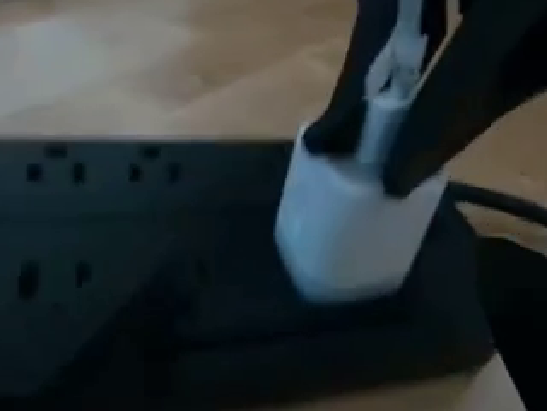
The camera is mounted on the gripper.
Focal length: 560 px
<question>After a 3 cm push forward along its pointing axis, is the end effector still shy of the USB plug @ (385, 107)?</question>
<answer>Yes</answer>
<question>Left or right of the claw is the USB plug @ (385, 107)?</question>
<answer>For the USB plug @ (385, 107), it's right.</answer>
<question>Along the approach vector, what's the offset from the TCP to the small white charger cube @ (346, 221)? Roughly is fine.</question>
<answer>2 in along the approach axis.</answer>
